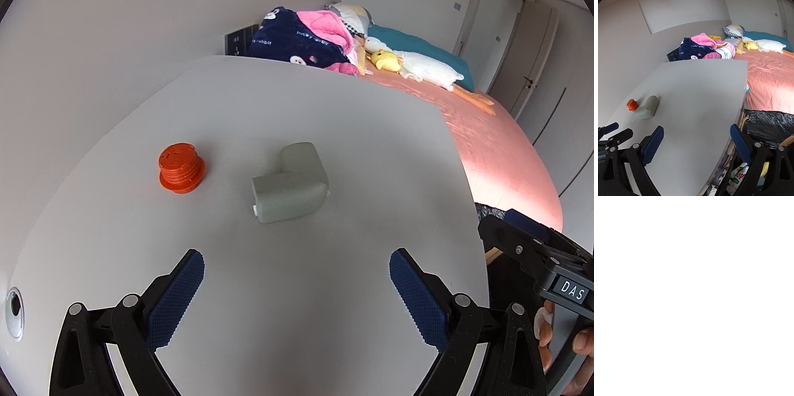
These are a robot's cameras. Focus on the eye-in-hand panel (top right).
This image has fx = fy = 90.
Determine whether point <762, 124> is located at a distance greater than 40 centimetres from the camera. No
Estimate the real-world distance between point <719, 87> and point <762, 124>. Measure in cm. 19.7 centimetres
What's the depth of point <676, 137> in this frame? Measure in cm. 16.9 centimetres
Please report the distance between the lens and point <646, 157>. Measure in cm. 6.1 centimetres
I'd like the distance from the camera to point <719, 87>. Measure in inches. 9.3 inches
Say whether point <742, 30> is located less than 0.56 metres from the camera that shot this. No
